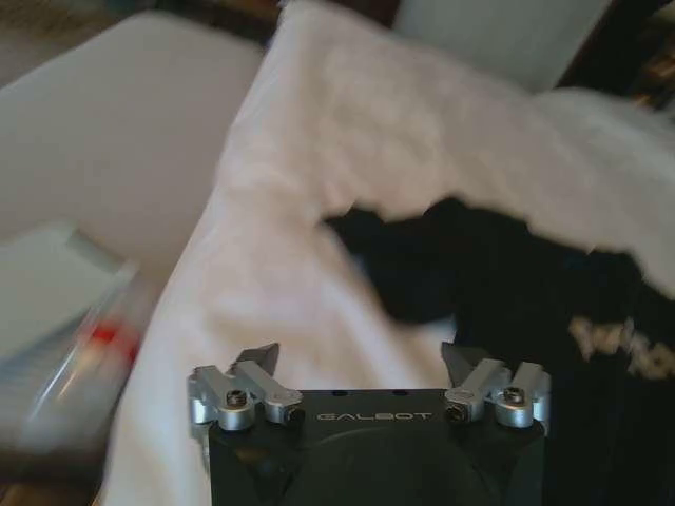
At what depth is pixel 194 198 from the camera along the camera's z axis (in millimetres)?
704

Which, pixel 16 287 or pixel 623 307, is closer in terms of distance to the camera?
pixel 16 287

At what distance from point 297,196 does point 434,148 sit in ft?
1.155

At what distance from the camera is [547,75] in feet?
11.245

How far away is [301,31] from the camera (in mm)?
1144

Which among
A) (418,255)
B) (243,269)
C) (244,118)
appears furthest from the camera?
(244,118)

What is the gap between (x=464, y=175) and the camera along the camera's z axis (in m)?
0.693

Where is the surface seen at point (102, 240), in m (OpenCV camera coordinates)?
(-0.322, -0.024, 0.562)

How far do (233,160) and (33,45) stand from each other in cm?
194.8

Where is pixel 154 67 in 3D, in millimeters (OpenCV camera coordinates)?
(-463, -476, 1031)

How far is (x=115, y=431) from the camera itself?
286 mm

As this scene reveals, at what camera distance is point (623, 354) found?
453mm

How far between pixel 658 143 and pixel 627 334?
1.084 m

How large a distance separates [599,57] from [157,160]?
367.8 cm

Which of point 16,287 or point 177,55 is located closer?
point 16,287

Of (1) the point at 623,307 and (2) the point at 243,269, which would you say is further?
(1) the point at 623,307

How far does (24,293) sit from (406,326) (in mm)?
419

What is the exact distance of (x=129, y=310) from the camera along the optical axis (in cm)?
43.9

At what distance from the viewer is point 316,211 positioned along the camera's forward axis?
0.476 m

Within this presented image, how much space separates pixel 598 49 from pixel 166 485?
4.023 m

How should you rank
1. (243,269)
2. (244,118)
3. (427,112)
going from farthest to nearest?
(427,112)
(244,118)
(243,269)

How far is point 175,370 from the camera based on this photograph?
30.3 centimetres

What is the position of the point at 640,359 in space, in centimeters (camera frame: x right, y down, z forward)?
(33.4, 11.3, 46.0)
